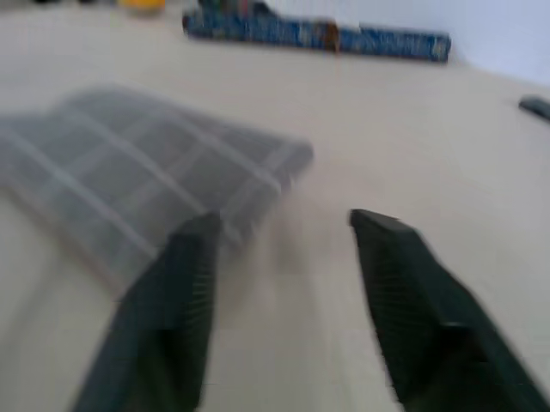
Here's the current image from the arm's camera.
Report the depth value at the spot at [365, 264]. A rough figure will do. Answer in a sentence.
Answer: Looking through the camera, the spot at [365, 264] is about 9 centimetres away.
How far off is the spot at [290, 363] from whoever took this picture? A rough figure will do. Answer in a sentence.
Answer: The spot at [290, 363] is at a depth of 13 centimetres.
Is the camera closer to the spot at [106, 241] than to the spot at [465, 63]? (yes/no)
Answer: yes
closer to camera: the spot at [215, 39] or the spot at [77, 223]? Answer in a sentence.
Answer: Between the spot at [215, 39] and the spot at [77, 223], the one that comes first in depth is the spot at [77, 223].
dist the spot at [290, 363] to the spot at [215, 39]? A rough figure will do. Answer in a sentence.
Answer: A straight line from the spot at [290, 363] to the spot at [215, 39] would be 50 centimetres long.
